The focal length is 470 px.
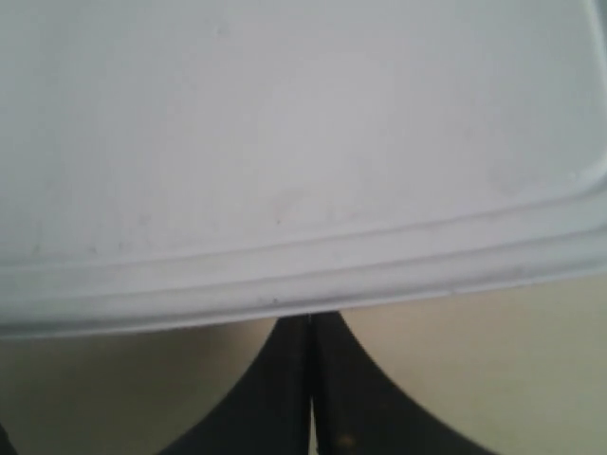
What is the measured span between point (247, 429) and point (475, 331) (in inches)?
3.87

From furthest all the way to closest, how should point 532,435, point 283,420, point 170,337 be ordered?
1. point 170,337
2. point 532,435
3. point 283,420

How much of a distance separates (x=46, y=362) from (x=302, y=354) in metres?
0.127

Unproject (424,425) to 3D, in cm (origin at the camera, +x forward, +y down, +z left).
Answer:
(6.7, 3.1, -1.7)

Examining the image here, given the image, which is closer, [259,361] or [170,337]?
[259,361]

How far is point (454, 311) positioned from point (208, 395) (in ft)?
0.279

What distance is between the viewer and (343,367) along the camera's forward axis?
8.6 cm

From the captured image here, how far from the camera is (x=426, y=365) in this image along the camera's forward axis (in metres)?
0.144

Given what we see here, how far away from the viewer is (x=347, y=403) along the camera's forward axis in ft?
0.243

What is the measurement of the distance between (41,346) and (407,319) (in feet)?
0.436

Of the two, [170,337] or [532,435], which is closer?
[532,435]

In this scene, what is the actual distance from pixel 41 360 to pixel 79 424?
28 millimetres

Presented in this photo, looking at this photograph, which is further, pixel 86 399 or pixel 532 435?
pixel 86 399

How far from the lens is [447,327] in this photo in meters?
0.146

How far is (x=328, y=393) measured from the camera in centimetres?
7.8

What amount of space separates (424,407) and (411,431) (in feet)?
0.277

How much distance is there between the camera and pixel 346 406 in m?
0.073

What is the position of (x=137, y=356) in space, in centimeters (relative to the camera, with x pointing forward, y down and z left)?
(16.5, 5.2, 5.8)

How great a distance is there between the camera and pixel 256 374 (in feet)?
0.276

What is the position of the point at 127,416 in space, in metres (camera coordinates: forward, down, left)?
(0.161, 0.070, 0.060)

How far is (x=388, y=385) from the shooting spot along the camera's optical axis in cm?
8.0

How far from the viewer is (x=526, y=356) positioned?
0.456ft

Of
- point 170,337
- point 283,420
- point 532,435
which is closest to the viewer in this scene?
point 283,420
